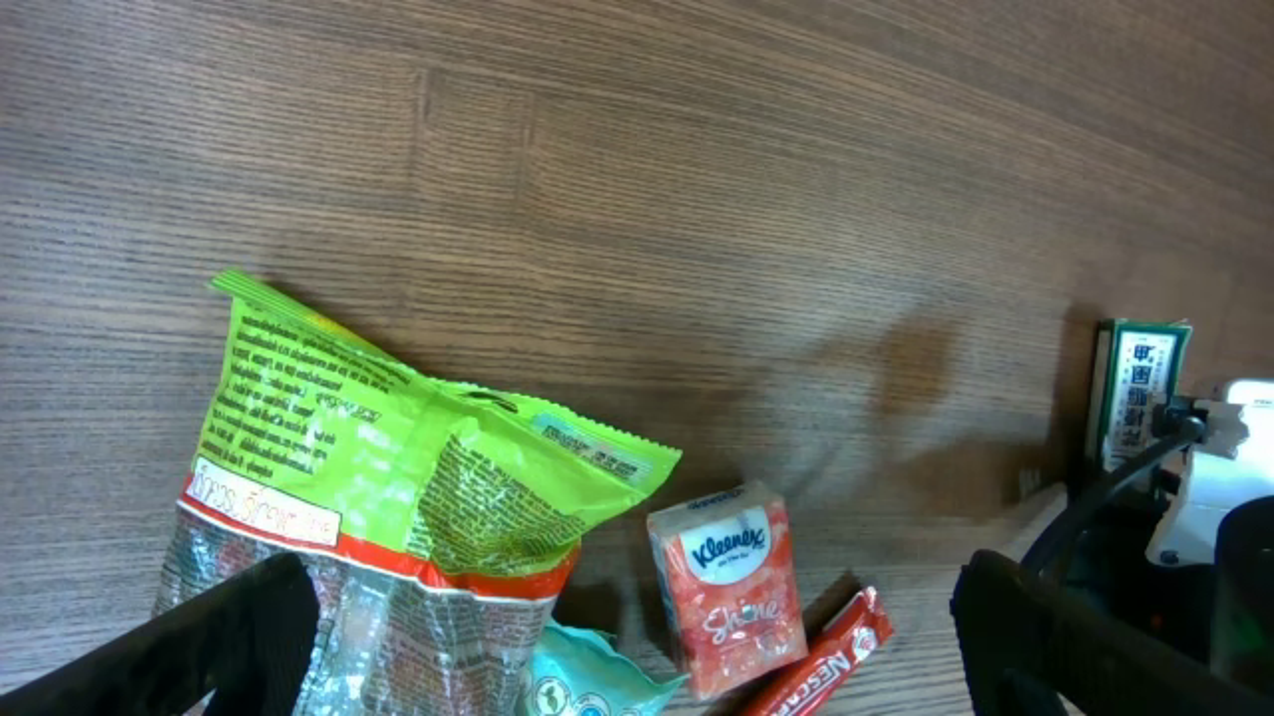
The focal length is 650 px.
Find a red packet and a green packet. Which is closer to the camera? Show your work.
Red packet: at (719, 536), depth ≈ 24.3 cm
Green packet: at (401, 470), depth ≈ 18.3 cm
Comparison: 18.3 < 24.3
Closer to the camera: green packet
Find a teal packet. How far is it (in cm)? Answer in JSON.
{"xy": [586, 683], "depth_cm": 23.2}
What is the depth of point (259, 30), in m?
0.195
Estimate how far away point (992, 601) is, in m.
0.086
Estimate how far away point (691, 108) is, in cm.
25.0
